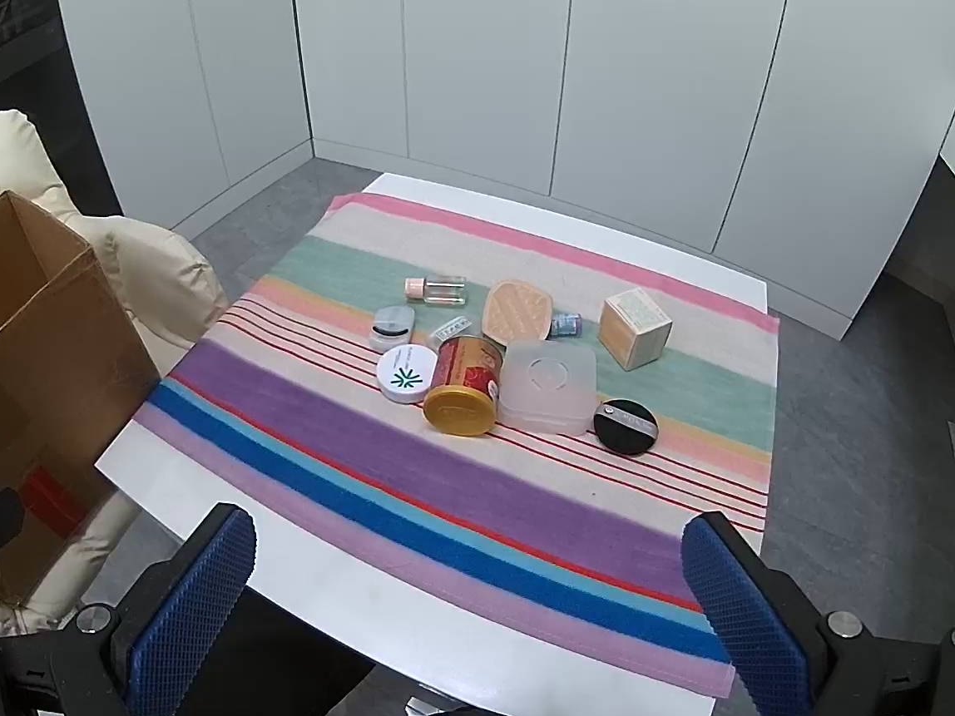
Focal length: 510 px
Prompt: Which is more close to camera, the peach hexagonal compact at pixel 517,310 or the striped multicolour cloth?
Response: the striped multicolour cloth

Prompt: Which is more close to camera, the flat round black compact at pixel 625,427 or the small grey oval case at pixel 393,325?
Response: the flat round black compact

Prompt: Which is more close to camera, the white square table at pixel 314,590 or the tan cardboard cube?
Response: the white square table

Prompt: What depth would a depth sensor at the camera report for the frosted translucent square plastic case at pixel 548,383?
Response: 16.4 inches

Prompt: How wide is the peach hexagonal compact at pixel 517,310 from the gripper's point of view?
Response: 2.5 inches

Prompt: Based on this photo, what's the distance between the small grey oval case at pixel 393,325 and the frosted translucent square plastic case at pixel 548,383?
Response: 6.1 inches

